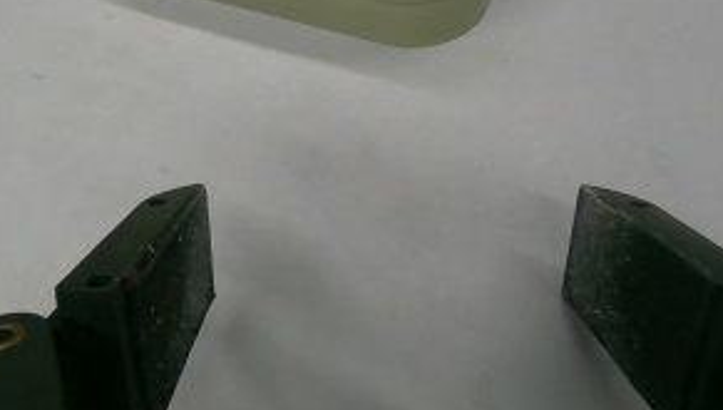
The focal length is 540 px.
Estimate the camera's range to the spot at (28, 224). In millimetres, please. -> 123 millimetres
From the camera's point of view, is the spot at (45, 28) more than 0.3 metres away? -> no
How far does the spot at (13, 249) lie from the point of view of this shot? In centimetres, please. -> 12.0 centimetres
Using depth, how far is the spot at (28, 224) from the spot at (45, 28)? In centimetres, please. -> 6.8 centimetres
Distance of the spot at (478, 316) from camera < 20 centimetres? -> yes
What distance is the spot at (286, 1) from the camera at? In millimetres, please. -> 144 millimetres
